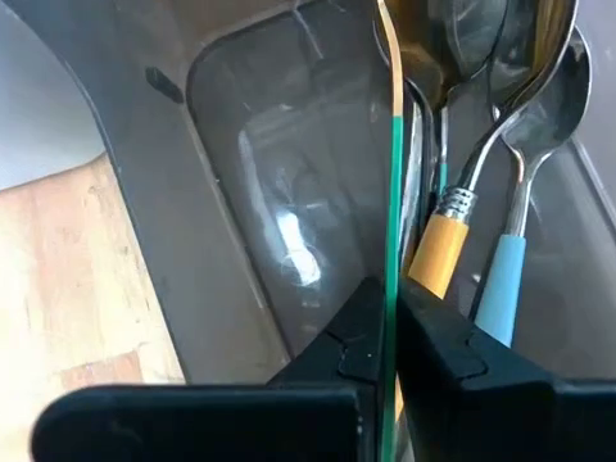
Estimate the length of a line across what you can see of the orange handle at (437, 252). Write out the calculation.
Actual size ~ 1.1 cm
Edges: (420, 246), (457, 261)
Size in pixels = sqrt((457 - 420)**2 + (261 - 246)**2) = 40 px
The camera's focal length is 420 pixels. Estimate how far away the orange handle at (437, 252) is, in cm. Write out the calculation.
Depth = focal length * actual size / size in pixels = 420 * 1.1 / 40 = 11.6 cm
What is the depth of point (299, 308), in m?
0.145
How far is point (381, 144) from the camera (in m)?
0.146
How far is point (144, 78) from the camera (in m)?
0.151
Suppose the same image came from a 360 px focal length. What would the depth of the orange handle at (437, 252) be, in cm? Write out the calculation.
Depth = focal length * actual size / size in pixels = 360 * 1.1 / 40 = 9.9 cm
